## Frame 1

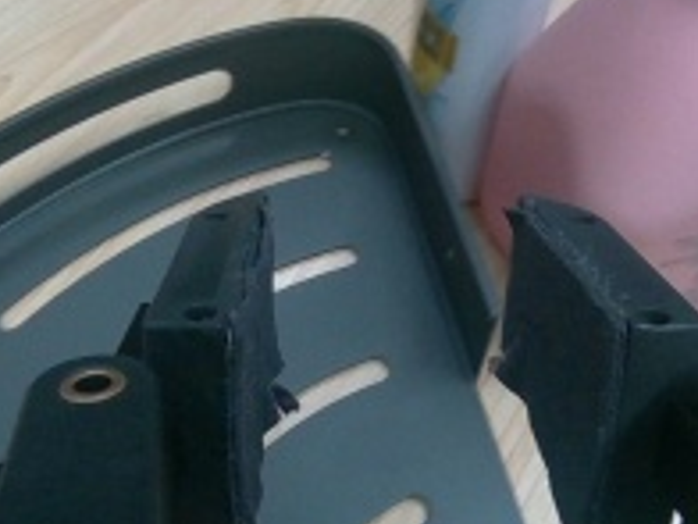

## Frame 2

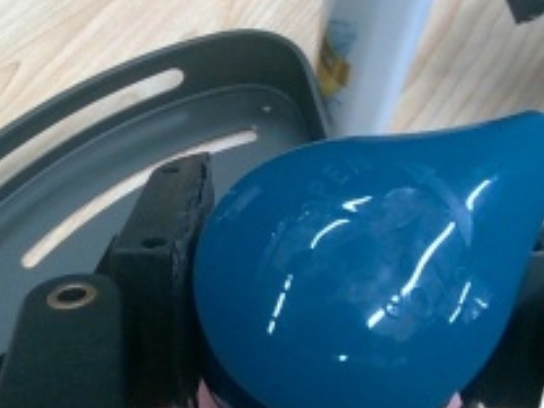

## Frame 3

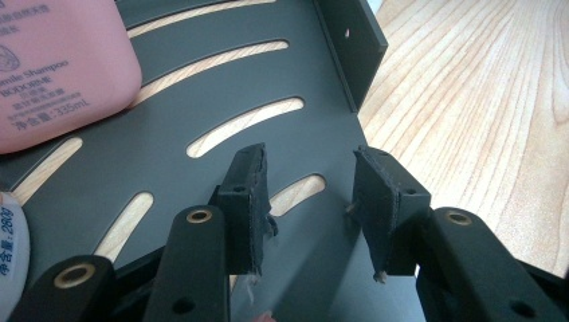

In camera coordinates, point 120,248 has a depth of 0.092 m.
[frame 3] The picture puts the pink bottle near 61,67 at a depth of 0.090 m.
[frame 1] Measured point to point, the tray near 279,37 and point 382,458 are 0.138 m apart.
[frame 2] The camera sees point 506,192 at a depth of 0.078 m.
